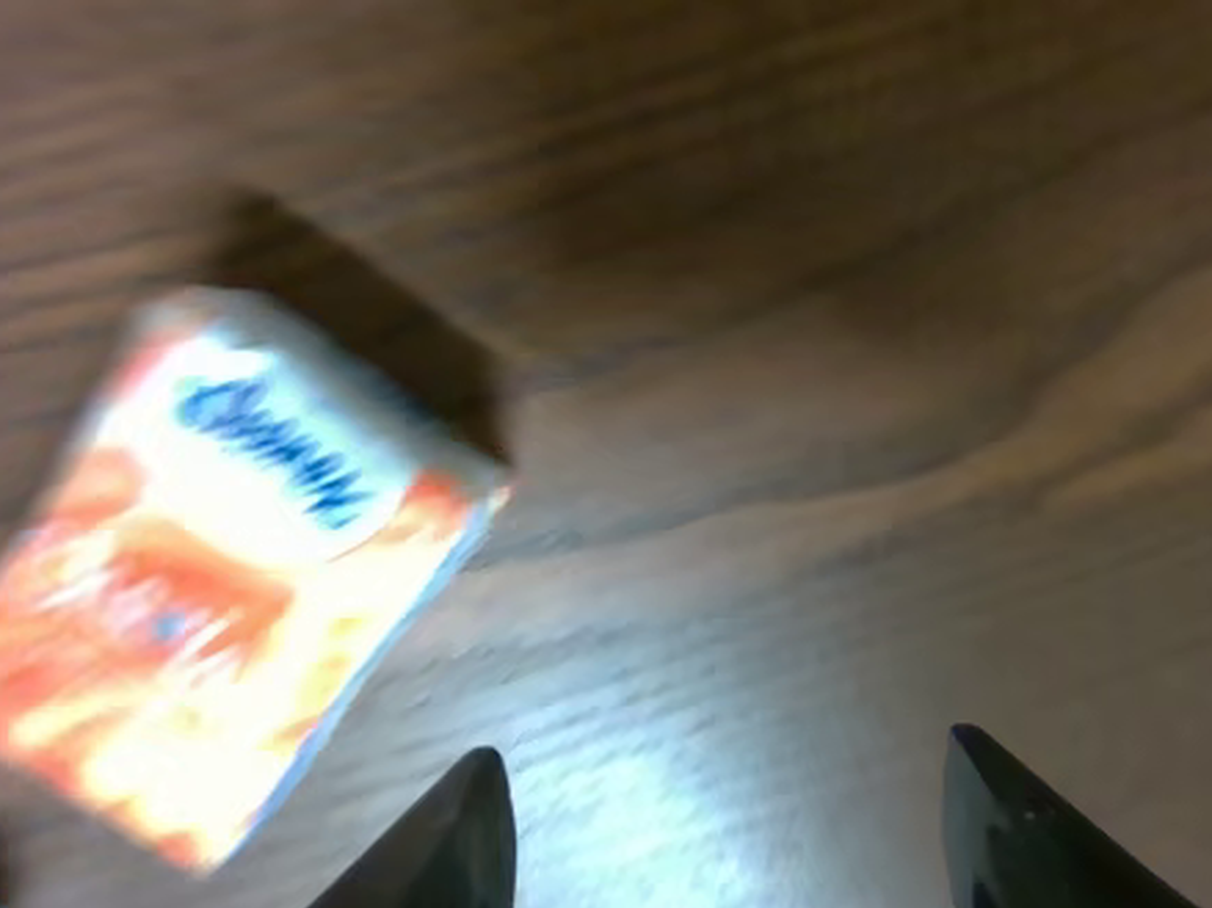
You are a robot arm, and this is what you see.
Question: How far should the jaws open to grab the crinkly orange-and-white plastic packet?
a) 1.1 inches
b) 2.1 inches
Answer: b

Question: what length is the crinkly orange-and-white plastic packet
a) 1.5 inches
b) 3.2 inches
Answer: b

